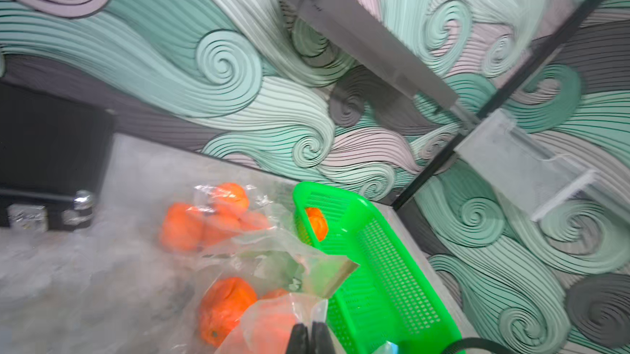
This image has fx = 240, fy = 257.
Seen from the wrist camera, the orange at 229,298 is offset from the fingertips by 95 millimeters left.
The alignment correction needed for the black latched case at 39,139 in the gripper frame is 340 millimeters left and 8 millimeters up.
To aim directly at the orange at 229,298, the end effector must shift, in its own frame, down.
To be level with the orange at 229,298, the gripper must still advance 146 millimeters.
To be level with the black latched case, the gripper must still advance 240 millimeters.
